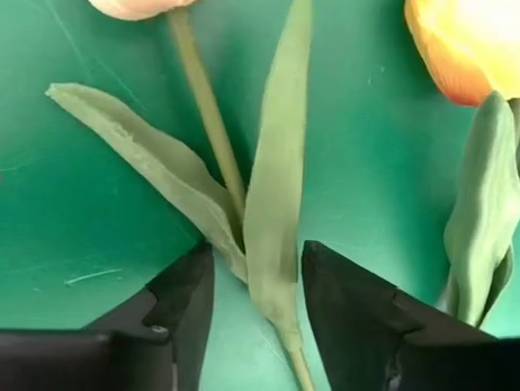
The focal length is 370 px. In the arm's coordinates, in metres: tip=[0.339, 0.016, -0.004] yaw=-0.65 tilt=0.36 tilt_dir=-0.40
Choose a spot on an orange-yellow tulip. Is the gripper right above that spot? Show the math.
Orange-yellow tulip: at (485, 36)
Going straight down, the gripper lands at: (247, 255)
Error right in the image ≈ 0.055 m
Error up in the image ≈ 0.061 m
Image right, in the arm's axes = (cos(yaw), sin(yaw)) = (cos(-0.65), sin(-0.65)) = (0.796, -0.605)
Image up, in the arm's axes = (-sin(yaw), cos(yaw)) = (0.605, 0.796)
Move = error right * image right + error up * image up = 0.055 * (0.796, -0.605) + 0.061 * (0.605, 0.796) = (0.081, 0.015) m
New position = tip + move = (0.339, 0.016) + (0.081, 0.015) = (0.420, 0.031) m
Distance to move = sqrt(0.081^2 + 0.015^2) = 0.082 m
Lined up (within 0.02 m)? 0.082 >= 0.02, so no
